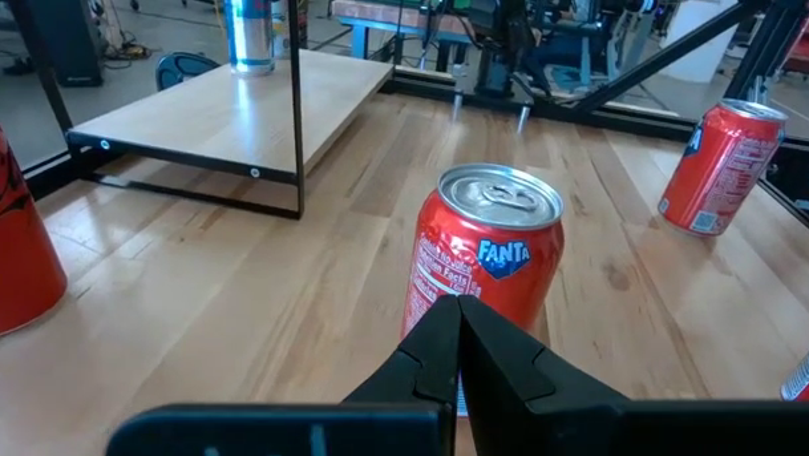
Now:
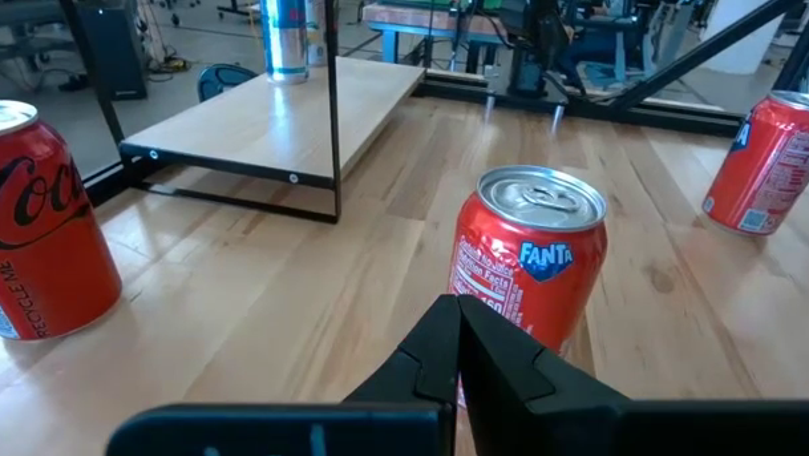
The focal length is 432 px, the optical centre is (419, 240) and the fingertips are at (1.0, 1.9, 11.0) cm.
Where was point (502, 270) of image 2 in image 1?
[461, 267]
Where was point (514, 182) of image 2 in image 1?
[475, 180]
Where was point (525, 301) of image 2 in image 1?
[483, 298]
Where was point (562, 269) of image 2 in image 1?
[519, 266]
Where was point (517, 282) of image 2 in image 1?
[475, 279]
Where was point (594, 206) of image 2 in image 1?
[552, 205]
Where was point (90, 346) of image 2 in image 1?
[33, 345]
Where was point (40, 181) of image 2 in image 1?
out of view
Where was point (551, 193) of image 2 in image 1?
[511, 191]
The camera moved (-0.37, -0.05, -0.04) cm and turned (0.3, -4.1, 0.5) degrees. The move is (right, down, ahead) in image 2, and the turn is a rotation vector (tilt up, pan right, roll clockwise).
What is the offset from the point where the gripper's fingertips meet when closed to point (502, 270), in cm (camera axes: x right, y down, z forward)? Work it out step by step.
Same point in image 1: (461, 267)
Lens distortion: small
Without the rotation = (461, 267) rotated by (-0.3, 4.1, -0.5) degrees = (493, 269)
Disparity in x = 493 - 502 = -9 px, too small to triangulate
Depth ≈ 16.9 cm
Right of the camera = (x - centre x) × depth / focal length = (502 - 419) × 16.9 / 432 = 3.2 cm
Down from the camera = (y - centre y) × depth / focal length = (270 - 240) × 16.9 / 432 = 1.2 cm
Offset = (right, down, depth) - fingertips = (3.2, 1.2, 16.9) - (1.0, 1.9, 11.0) = (2.2, -0.7, 5.9) cm
Between the fingers? no
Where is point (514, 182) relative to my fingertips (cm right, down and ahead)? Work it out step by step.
Same point in image 1: (475, 180)
Lens distortion: small
Without the rotation = (475, 180) rotated by (-0.3, 4.1, -0.5) degrees = (506, 181)
Disparity in x = 506 - 514 = -8 px, too small to triangulate
Depth ≈ 19.0 cm
Right of the camera = (x - centre x) × depth / focal length = (514 - 419) × 19.0 / 432 = 4.2 cm
Down from the camera = (y - centre y) × depth / focal length = (182 - 240) × 19.0 / 432 = -2.6 cm
Offset = (right, down, depth) - fingertips = (4.2, -2.6, 19.0) - (1.0, 1.9, 11.0) = (3.2, -4.5, 8.0) cm
Between the fingers? no
